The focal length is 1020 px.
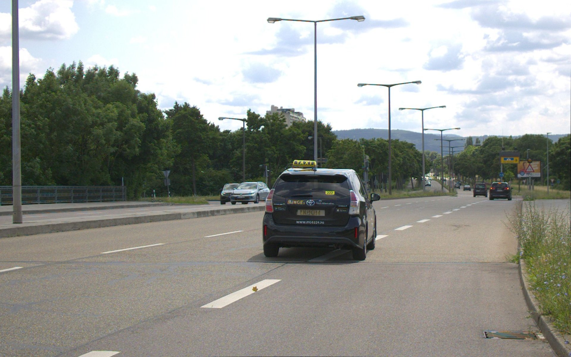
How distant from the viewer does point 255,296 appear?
40.8 ft

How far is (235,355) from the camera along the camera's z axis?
334 inches

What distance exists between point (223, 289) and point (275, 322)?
2842 millimetres

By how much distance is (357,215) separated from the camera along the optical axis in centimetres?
1631

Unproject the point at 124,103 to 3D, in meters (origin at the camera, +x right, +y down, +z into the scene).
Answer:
(-10.77, -4.81, 68.97)

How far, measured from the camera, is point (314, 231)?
16.3m

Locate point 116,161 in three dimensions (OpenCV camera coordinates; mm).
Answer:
(-11741, -915, 71749)

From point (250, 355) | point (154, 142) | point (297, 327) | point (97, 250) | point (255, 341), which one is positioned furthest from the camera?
point (154, 142)

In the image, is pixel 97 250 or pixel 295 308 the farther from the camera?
pixel 97 250

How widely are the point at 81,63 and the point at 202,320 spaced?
65055 millimetres

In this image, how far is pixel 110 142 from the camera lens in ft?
216

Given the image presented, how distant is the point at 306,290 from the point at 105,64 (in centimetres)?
6261

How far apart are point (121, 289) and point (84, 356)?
4480 mm

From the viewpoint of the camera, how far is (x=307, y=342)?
912cm

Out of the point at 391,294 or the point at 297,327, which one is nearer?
the point at 297,327

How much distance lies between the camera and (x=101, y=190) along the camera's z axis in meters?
66.4

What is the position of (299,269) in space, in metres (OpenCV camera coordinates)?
(0.25, 1.46, 15.90)

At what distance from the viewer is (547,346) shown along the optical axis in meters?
9.21

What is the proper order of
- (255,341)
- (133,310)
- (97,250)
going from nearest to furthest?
(255,341), (133,310), (97,250)

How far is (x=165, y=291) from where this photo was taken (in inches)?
496

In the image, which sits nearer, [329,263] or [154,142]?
[329,263]

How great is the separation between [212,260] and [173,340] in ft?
25.4

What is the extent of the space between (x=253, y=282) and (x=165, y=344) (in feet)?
16.7
